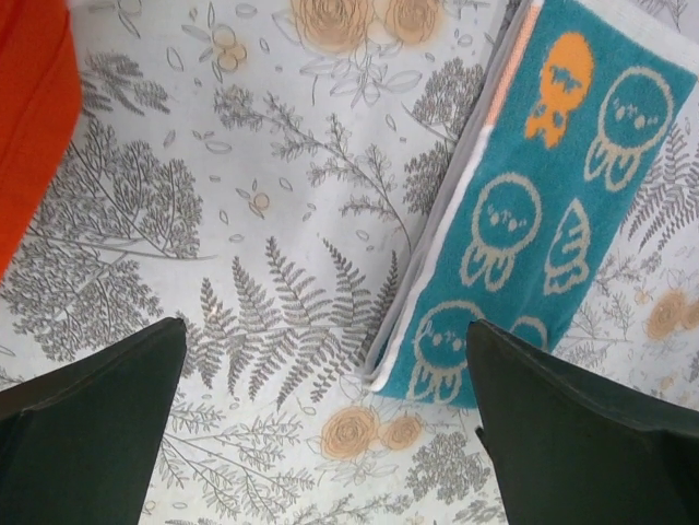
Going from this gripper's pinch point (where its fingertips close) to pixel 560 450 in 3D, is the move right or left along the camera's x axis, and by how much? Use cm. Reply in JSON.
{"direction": "right", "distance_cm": 4.8}

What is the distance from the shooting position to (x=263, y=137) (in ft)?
0.704

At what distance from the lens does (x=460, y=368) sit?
0.945ft

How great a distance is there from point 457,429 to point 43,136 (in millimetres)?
304

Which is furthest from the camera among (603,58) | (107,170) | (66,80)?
(603,58)

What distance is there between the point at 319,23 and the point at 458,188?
10.8 cm

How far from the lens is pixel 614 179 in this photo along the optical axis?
0.289 meters

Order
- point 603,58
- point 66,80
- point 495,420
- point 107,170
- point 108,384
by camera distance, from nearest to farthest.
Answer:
point 108,384 → point 495,420 → point 66,80 → point 107,170 → point 603,58

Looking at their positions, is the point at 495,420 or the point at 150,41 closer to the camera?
the point at 495,420

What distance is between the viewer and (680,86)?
280 mm

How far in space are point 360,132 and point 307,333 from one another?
0.360 feet

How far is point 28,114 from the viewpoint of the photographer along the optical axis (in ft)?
0.545

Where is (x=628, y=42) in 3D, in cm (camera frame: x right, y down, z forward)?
(15.3, -12.1, 26.2)

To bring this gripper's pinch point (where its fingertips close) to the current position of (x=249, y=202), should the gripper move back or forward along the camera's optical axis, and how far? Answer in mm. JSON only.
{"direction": "forward", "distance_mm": 73}

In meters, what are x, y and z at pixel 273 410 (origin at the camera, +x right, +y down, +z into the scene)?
(-0.044, 0.085, 0.266)

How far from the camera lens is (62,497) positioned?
0.263 feet

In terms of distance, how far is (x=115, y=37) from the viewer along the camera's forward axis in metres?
0.178

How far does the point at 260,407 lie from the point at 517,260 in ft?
0.562

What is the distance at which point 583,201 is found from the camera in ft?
0.948

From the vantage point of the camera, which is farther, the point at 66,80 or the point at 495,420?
the point at 66,80

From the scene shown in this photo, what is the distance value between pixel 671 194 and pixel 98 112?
14.79 inches

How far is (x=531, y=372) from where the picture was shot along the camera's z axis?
0.336 ft

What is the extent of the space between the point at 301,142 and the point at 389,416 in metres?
0.183

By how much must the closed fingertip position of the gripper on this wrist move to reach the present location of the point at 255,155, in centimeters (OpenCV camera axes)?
(-3.6, -7.0, 6.7)

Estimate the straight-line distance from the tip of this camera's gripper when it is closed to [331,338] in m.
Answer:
0.120

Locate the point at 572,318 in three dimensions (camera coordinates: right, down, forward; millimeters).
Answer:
(165, 42, 351)

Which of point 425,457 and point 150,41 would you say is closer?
point 150,41
